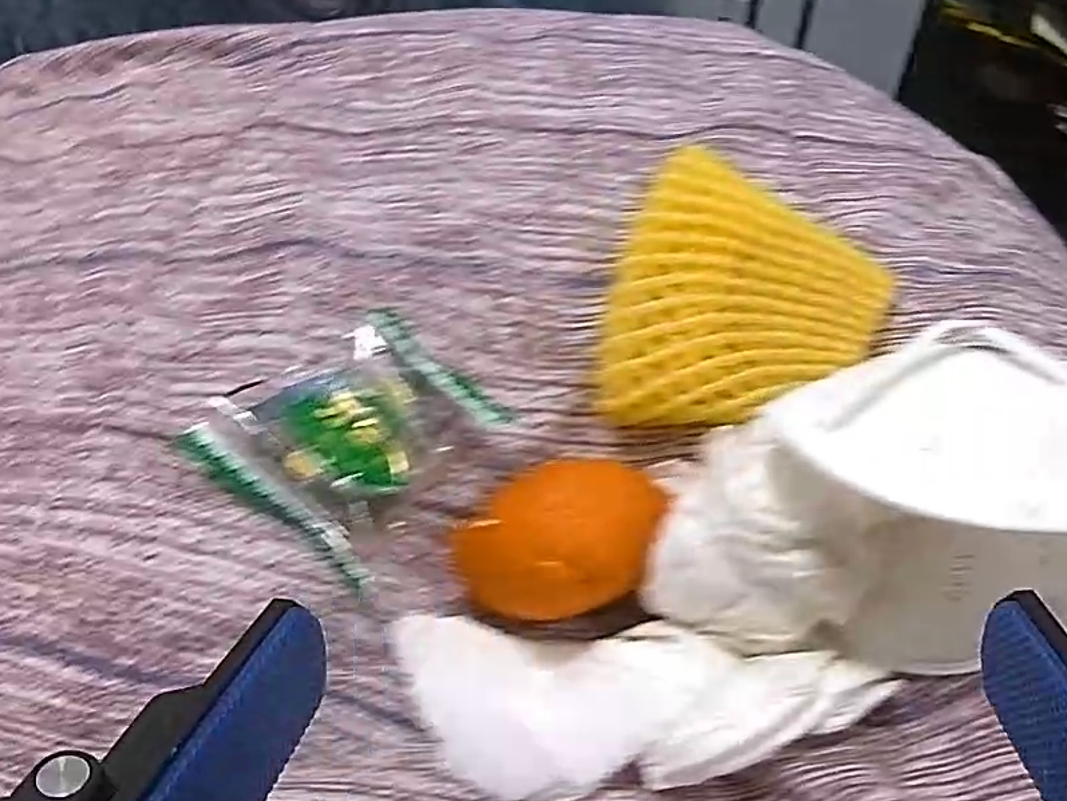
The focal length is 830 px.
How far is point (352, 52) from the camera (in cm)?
36.8
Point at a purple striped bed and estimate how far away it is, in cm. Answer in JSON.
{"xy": [118, 275], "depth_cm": 26.0}
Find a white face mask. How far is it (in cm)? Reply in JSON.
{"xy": [1002, 492], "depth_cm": 17.1}
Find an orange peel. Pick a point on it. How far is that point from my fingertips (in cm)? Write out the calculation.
Where the fingertips would meet: at (656, 586), depth ≈ 13.1 cm
Orange peel: at (561, 537), depth ≈ 20.6 cm
Forward = object depth − fingertip depth = 20.6 − 13.1 = 7.5 cm
Right of the fingertips ≈ -2.4 cm
Down from the fingertips ≈ 0.8 cm
Straight-line distance = √(forward² + right² + down²) = √(7.5² + (-2.4)² + 0.8²) = 7.9 cm
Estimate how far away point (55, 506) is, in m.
0.187
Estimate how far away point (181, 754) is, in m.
0.070
